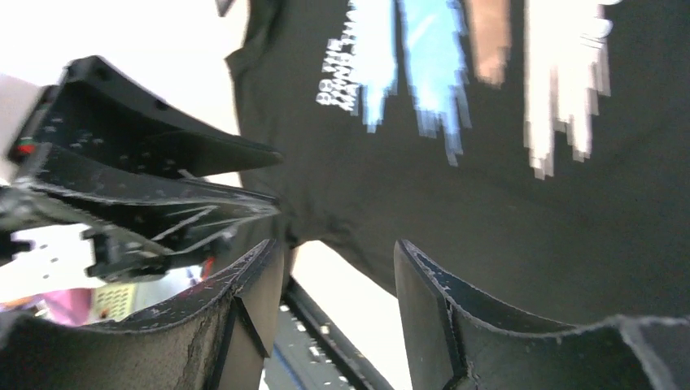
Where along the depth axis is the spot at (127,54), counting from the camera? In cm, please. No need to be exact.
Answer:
61 cm.
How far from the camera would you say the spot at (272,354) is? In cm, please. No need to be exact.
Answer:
The spot at (272,354) sits about 43 cm away.
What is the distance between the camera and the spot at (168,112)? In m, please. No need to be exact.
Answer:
It's 0.21 m away.
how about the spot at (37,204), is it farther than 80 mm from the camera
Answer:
Yep
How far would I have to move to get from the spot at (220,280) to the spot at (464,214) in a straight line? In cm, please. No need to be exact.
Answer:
They're about 20 cm apart.
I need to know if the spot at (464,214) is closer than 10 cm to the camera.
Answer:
Nope
